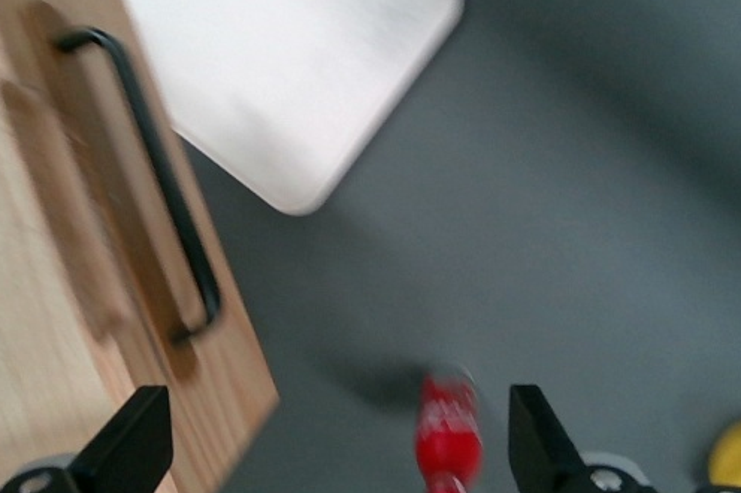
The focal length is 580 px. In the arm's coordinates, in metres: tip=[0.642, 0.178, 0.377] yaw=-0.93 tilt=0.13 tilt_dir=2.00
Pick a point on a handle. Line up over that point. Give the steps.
Handle: pixel (75, 38)
Going straight down, the gripper lands at: (415, 212)
Offset right in the picture ≈ -0.143 m
Offset up in the picture ≈ 0.121 m
Picture right, in the arm's axes = (cos(yaw), sin(yaw)) = (cos(-0.93), sin(-0.93)) = (0.598, -0.802)
Picture up, in the arm's axes = (-sin(yaw), cos(yaw)) = (0.802, 0.598)
Move = offset right × picture right + offset up × picture up = -0.143 × (0.598, -0.802) + 0.121 × (0.802, 0.598) = (0.012, 0.187) m
New position = tip + move = (0.642, 0.178) + (0.012, 0.187) = (0.654, 0.365) m
Length of the move = √(0.012² + 0.187²) = 0.187 m
Lined up to begin with (within 0.02 m)? 0.187 ≥ 0.02, so no
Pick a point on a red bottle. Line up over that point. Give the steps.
Red bottle: pixel (447, 431)
Going straight down, the gripper lands at: (415, 212)
Offset right in the picture ≈ 0.030 m
Offset up in the picture ≈ -0.155 m
Picture right, in the arm's axes = (cos(yaw), sin(yaw)) = (cos(-0.93), sin(-0.93)) = (0.598, -0.802)
Picture up, in the arm's axes = (-sin(yaw), cos(yaw)) = (0.802, 0.598)
Move = offset right × picture right + offset up × picture up = 0.030 × (0.598, -0.802) + (-0.155) × (0.802, 0.598) = (-0.106, -0.117) m
New position = tip + move = (0.642, 0.178) + (-0.106, -0.117) = (0.536, 0.061) m
Length of the move = √((-0.106)² + (-0.117)²) = 0.158 m
Lined up to begin with (within 0.02 m)? 0.158 ≥ 0.02, so no
